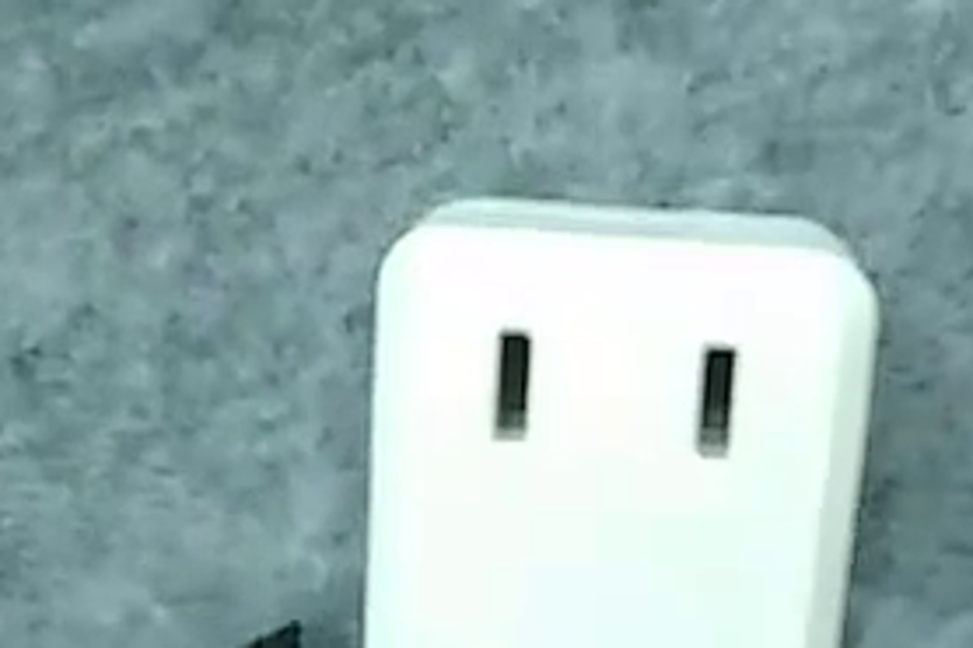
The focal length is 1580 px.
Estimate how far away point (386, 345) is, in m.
0.102
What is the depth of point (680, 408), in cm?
9.9
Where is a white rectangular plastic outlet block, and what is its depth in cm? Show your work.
Position in the image: (617, 397)
Endpoints: (367, 597), (842, 625)
Apparent span = √((842 − 367)² + (625 − 597)²) = 476 px
Physical span ≈ 3.1 cm
Distance = focal length × physical span / apparent span = 1580 × 3.1 / 476 = 10.3 cm
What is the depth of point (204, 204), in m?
0.111
